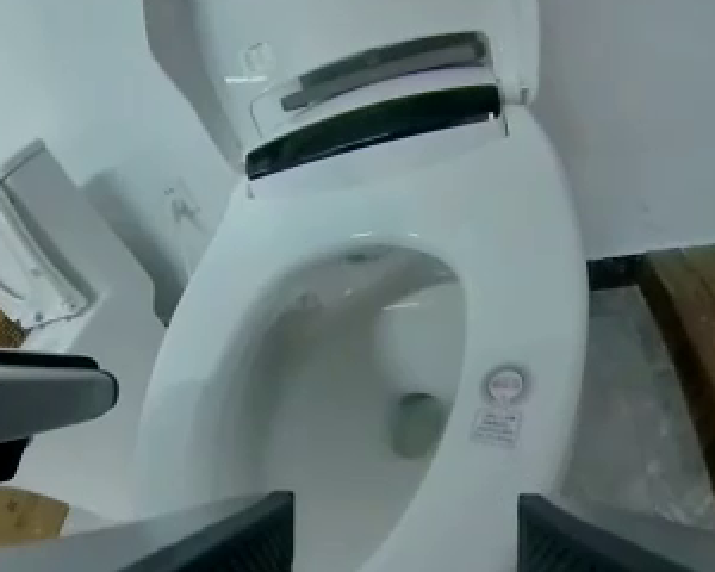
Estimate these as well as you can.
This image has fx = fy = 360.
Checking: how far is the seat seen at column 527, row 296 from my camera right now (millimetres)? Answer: 212 millimetres.
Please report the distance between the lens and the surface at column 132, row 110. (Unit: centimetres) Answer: 62.8 centimetres.
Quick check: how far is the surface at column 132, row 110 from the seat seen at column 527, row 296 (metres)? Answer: 0.777 metres.
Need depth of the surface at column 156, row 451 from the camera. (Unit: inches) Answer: 9.9 inches.
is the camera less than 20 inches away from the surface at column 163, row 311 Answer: No.
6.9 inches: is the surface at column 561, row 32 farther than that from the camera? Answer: Yes.
